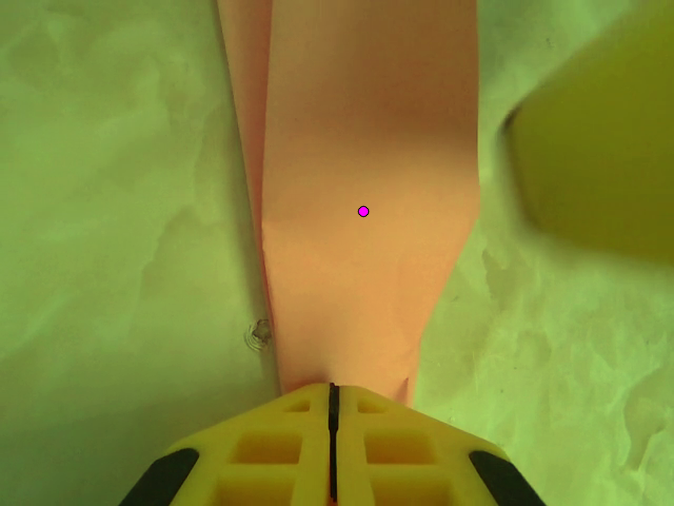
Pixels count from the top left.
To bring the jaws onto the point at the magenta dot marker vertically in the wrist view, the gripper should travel 0.037 metres up.
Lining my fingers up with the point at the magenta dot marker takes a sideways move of 0.007 metres right.
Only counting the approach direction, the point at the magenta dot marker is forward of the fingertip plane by 0.027 metres.
